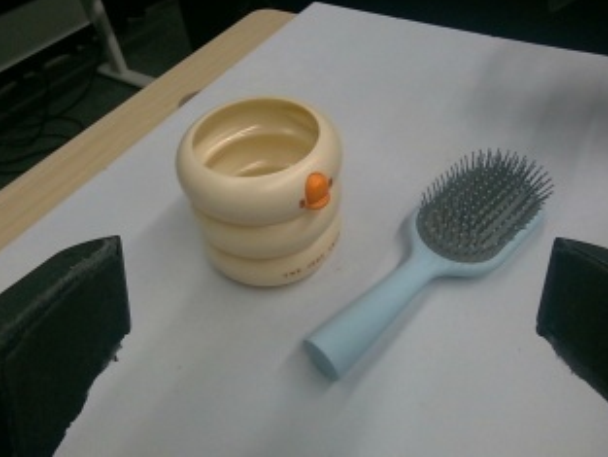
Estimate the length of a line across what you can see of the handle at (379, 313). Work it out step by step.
Physical span ≈ 2.4 cm
Edge pixels: (361, 296), (389, 323)
Apparent span = sqrt((389 - 361)^2 + (323 - 296)^2) = 39 px
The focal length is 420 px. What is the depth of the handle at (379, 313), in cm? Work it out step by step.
Distance = focal length * physical span / apparent span = 420 * 2.4 / 39 = 25.8 cm
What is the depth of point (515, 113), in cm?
41.4
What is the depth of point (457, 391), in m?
0.247
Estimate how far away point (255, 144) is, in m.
0.305
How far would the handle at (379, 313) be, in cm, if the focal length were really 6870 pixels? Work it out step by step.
Distance = focal length * physical span / apparent span = 6870 * 2.4 / 39 = 422.8 cm
